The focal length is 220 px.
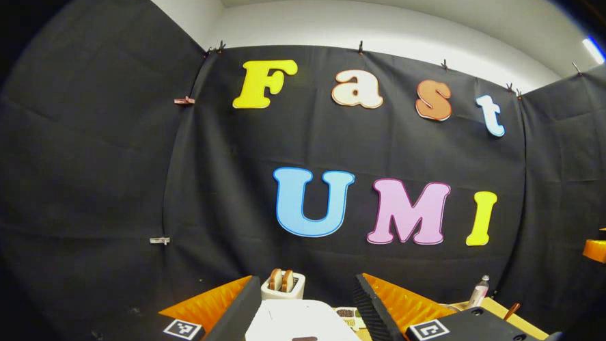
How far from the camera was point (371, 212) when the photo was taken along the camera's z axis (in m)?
0.835

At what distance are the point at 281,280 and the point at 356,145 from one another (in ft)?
2.206

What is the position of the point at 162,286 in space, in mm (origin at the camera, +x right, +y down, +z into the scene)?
(-654, 603, 720)

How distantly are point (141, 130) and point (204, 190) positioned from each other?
421 mm

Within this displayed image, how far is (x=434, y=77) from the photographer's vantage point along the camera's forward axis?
2.942 feet

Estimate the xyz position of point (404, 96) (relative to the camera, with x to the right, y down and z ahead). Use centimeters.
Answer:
(47.8, -40.6, 90.6)

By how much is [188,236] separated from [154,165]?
39.6cm

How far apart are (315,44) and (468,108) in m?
0.918

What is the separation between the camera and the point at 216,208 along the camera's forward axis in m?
0.888

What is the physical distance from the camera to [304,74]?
100.5 cm

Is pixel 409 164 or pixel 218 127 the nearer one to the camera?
pixel 409 164

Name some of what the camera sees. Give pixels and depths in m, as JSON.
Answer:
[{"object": "toaster", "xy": [285, 283], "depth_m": 0.635}]

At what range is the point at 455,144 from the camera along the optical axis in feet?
2.677

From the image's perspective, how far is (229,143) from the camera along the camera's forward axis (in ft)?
3.141

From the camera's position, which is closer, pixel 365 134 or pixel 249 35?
pixel 365 134

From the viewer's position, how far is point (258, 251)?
0.854 m

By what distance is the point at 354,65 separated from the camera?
98.5cm
